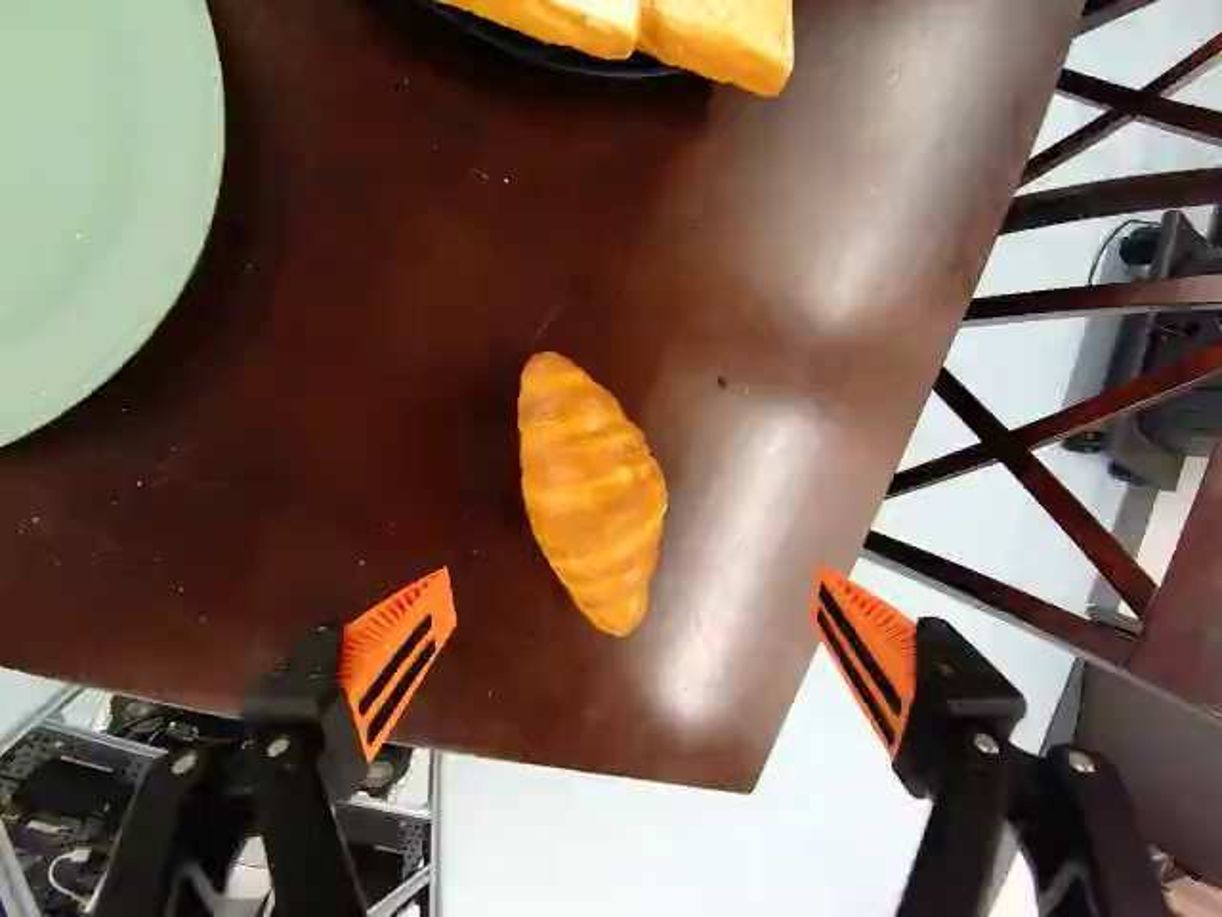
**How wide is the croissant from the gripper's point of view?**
around 0.065 m

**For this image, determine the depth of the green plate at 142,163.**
around 0.150 m

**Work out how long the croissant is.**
around 0.126 m

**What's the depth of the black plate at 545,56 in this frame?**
around 0.192 m

